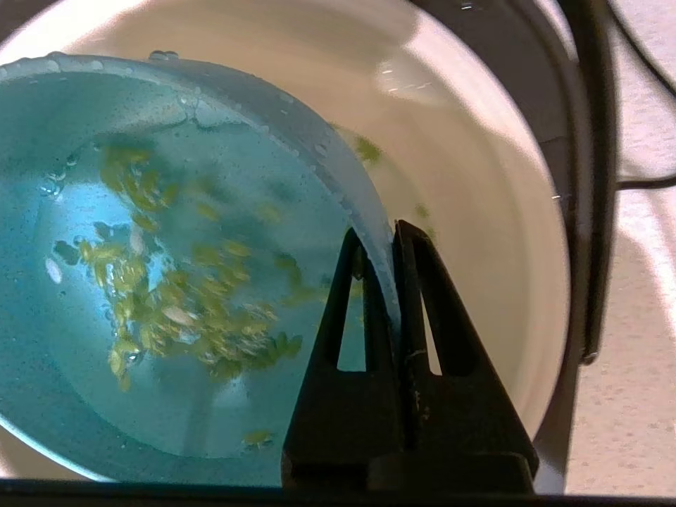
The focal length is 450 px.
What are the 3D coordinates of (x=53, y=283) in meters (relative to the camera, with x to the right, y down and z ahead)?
(-0.114, 0.012, 0.182)

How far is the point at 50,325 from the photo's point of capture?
185 mm

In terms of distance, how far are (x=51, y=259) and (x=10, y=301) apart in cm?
2.1

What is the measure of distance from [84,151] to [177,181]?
3.4 centimetres

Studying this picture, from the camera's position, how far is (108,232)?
0.176 meters

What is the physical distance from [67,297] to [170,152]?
2.96 inches

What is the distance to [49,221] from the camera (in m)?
0.176

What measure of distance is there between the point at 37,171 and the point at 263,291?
9.1 cm

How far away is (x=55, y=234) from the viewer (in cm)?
17.7

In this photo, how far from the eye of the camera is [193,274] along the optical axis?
0.174m

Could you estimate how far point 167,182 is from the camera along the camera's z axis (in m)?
0.170

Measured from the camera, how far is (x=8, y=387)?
0.536ft

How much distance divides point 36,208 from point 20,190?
0.036 feet

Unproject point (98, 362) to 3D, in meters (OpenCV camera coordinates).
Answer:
(-0.099, 0.045, 0.188)

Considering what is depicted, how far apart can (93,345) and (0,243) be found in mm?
52

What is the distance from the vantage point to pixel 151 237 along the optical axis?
17.5 centimetres

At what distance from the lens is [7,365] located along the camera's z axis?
0.549 ft

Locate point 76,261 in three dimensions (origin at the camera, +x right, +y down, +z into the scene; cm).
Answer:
(-10.3, 0.3, 17.9)
